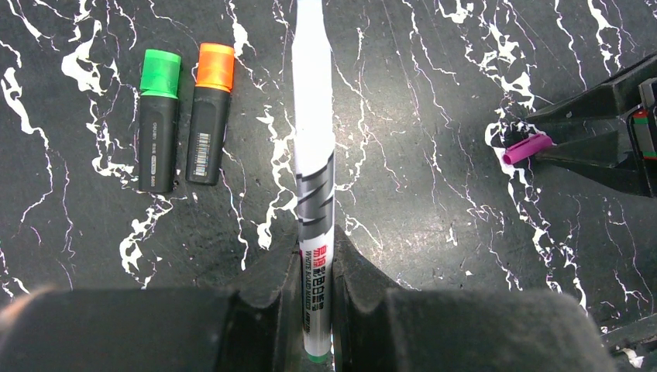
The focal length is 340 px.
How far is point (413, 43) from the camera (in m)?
0.29
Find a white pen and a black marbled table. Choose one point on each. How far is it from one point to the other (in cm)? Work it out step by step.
White pen: at (314, 147), depth: about 8.1 cm
Black marbled table: at (434, 217), depth: about 28.7 cm
Offset across the image: about 10.4 cm
Depth offset = 28.7 - 8.1 = 20.6 cm
Distance = sqrt(offset across the image^2 + depth offset^2) = sqrt(10.4^2 + 20.6^2) = 23.1 cm
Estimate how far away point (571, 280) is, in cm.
29.9
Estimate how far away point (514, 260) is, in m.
0.29
